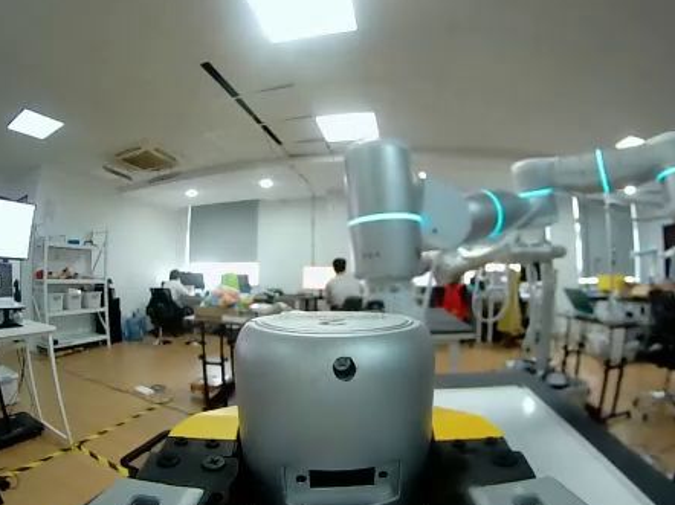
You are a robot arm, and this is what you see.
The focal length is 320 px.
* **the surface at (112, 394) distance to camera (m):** 2.1
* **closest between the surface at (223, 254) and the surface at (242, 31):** surface at (242, 31)
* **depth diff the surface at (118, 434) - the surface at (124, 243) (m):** -3.1
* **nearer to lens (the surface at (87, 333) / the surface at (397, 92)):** surface at (397, 92)
